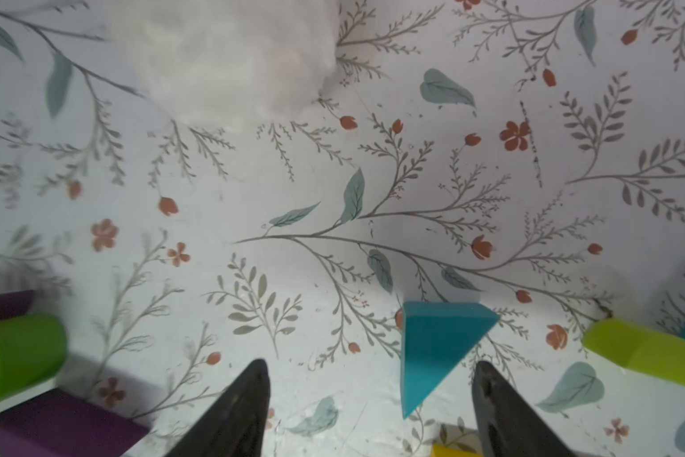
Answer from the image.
range to the teal triangle from gripper tips (inches):
1.7
the lime half-cylinder side relative to gripper (left/right):
right
the lime half-cylinder camera range (inches):
4.9
